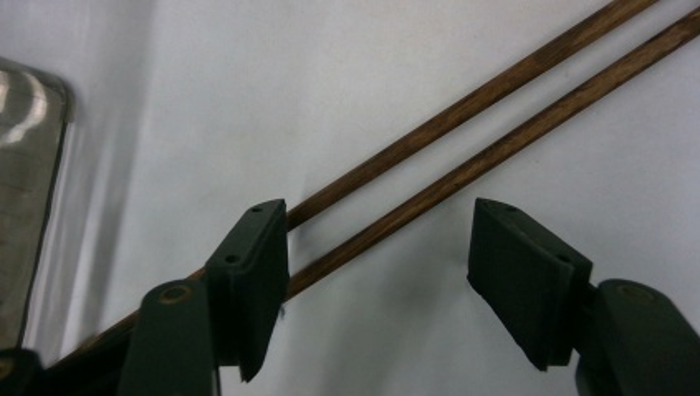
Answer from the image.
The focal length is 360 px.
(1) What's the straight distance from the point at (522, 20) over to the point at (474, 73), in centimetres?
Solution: 2.0 cm
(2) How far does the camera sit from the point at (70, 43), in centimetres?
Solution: 12.3 cm
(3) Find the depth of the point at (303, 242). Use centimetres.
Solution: 11.7 cm
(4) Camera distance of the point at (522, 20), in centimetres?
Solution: 10.5 cm
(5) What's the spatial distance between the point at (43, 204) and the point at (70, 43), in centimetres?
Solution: 5.5 cm
